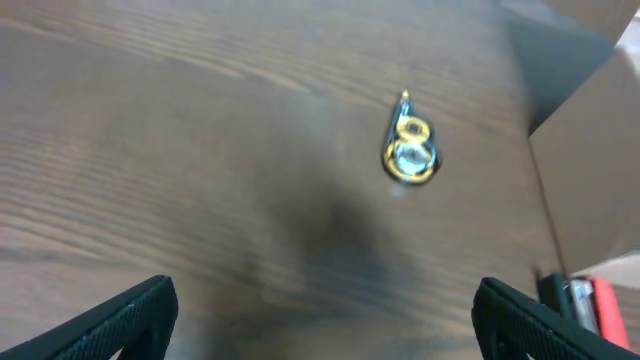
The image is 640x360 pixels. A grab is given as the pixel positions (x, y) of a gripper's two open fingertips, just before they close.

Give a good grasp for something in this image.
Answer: [[380, 129], [443, 152]]

